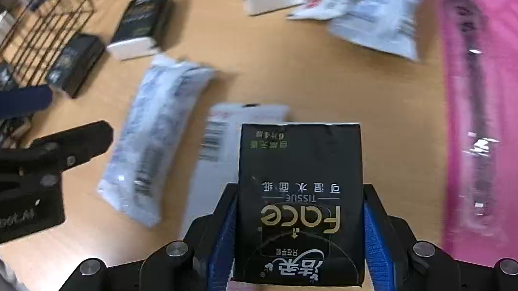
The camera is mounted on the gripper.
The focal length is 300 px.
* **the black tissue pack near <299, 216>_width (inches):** 1.7
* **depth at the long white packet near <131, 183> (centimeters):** 15.1
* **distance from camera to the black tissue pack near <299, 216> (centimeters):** 10.0
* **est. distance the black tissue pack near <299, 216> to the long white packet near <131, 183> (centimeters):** 10.8
